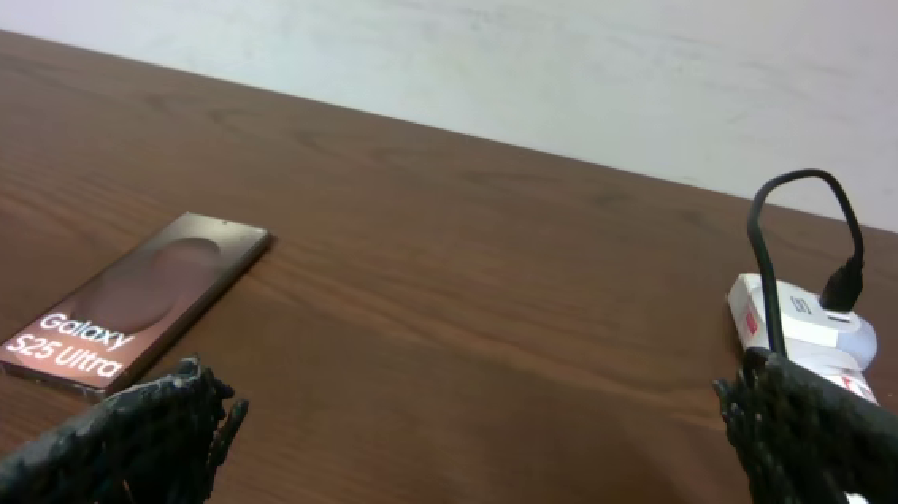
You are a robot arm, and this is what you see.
If the two vertical halves of the frame changed places, would the phone be found to the right of the centre line? Answer: Yes
Where would you grab the black plug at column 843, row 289, its left or right side, to pull it out toward the nearest side edge of the image? Answer: Right
After a horizontal flip of the picture, would the phone sit further to the left or right than the black plug? Answer: Right
